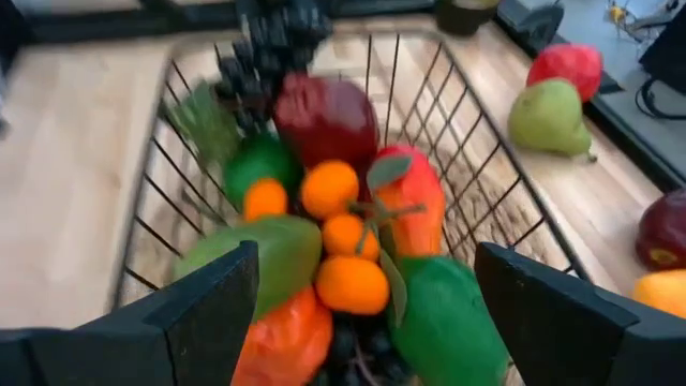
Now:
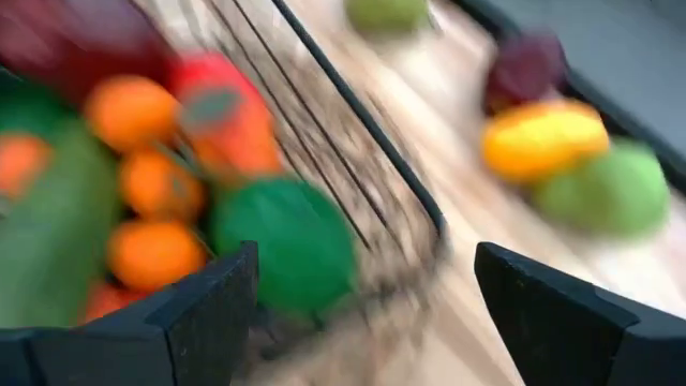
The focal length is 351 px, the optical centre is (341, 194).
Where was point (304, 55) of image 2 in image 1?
[462, 153]
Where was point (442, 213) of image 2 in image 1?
hidden
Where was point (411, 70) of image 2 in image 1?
[561, 191]
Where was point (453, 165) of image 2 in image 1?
hidden
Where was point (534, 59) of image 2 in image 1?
out of view
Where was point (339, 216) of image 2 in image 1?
hidden
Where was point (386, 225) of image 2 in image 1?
hidden
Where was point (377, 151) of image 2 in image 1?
hidden
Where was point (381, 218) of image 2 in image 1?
hidden
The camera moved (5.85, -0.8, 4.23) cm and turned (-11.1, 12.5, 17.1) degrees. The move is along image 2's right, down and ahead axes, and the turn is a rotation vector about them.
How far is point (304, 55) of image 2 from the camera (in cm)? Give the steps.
Match in image 1: (462, 153)
Lens distortion: small
Corrected for the turn = (462, 153) rotated by (11.1, -12.5, -17.1) degrees = (359, 63)
Parallax in x = 359 - 304 = 55 px
Pixels from centre = 359 - 341 = 18 px
Depth = (focal length · move right - pixels from centre · move ahead) / parallax = (351 · 5.85 - 18 · 4.23) / 55 = (2053.35 - 76.14) / 55 = 1977.21 / 55 = 35.9 cm
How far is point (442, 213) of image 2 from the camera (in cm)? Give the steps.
Match in image 1: hidden, so can't triangulate
Depth ≈ 28.8 cm
